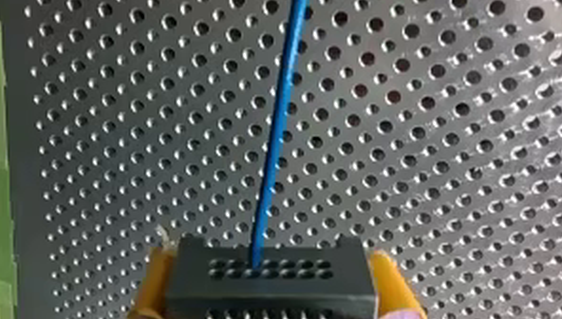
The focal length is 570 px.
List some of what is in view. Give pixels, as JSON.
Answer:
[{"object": "dark grey connector", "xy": [270, 278]}, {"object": "blue cable", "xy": [281, 105]}]

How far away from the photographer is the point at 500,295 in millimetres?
403

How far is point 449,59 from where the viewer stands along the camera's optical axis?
0.33 metres

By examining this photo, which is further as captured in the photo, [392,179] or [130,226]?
[130,226]

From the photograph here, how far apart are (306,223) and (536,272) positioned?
158 millimetres

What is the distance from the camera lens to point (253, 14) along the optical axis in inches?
13.26

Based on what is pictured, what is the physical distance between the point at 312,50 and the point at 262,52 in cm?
3.0

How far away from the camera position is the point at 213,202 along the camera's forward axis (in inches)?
15.98

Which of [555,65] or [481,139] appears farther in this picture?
[481,139]

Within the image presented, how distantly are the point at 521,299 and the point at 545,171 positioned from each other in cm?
10.2

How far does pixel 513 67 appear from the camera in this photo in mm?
328

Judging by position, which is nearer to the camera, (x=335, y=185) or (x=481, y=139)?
(x=481, y=139)

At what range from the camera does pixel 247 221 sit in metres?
0.41

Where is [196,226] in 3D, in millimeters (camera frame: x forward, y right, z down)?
(419, -63, 50)

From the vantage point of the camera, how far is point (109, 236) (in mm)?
438

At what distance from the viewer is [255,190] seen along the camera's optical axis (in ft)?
1.30

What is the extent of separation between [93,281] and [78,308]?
0.04 metres

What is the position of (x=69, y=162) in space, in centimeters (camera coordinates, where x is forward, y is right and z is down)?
(41.0, -15.3, 0.2)
